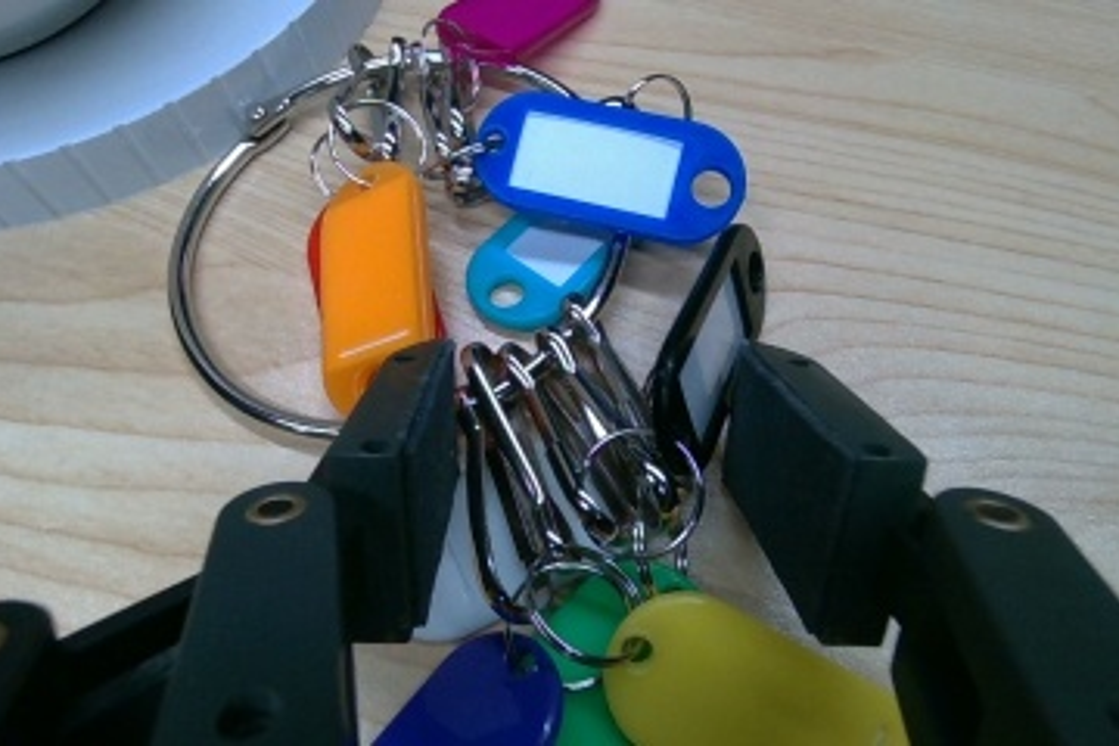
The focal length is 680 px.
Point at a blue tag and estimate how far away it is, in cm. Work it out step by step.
Position in the image: (620, 169)
Opposite edges: (599, 225), (623, 109)
Size in pixels = √((623 − 599)² + (225 − 109)²) = 118 px
Actual size ≈ 2.1 cm
Depth = focal length × actual size / size in pixels = 680 × 2.1 / 118 = 12.1 cm
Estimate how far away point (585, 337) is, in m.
0.11
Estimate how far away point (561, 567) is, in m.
0.09
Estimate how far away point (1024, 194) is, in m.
0.13
